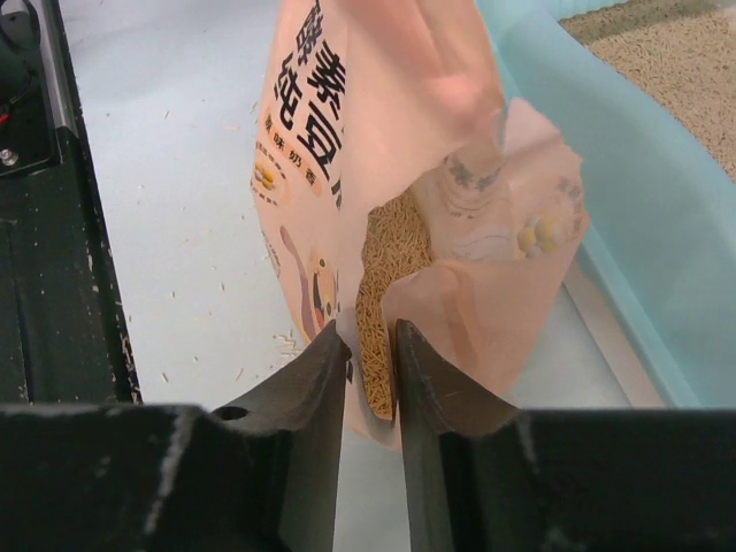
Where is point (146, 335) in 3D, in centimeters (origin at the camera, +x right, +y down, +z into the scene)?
(-17.9, 4.4, 35.3)

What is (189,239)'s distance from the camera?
383 mm

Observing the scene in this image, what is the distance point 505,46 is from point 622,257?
17.2 centimetres

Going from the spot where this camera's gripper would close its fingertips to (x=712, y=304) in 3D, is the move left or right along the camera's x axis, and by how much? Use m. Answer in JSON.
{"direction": "right", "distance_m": 0.169}

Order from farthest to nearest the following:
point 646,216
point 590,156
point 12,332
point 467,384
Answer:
point 12,332, point 590,156, point 646,216, point 467,384

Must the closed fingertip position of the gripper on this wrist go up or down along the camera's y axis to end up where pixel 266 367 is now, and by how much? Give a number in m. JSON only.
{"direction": "down", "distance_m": 0.050}

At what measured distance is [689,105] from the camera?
420 mm

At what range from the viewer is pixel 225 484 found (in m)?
0.04

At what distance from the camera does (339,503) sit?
0.31 m

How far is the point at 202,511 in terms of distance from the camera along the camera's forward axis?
0.115 feet

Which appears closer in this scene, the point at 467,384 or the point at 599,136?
the point at 467,384

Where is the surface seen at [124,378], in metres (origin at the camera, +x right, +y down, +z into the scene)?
(-0.190, 0.076, 0.340)

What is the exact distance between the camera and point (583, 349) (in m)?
0.34

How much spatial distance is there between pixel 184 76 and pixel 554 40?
34.9 cm

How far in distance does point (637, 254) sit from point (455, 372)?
0.20 meters

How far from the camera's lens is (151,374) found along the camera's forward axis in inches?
13.47

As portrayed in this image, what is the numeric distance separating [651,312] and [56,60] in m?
0.57

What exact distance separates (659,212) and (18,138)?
0.52m

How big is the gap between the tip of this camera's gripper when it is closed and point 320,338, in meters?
0.03

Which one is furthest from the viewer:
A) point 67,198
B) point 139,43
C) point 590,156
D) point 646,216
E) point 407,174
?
point 139,43

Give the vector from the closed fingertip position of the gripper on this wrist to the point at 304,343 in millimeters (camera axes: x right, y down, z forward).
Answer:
(-52, 33, 199)

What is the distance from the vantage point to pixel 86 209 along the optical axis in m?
0.39

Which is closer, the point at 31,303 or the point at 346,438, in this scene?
the point at 346,438

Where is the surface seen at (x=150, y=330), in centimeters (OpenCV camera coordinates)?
(-17.7, 4.1, 35.4)

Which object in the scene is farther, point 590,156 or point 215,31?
point 215,31

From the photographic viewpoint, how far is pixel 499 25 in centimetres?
32.3

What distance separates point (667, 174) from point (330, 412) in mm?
223
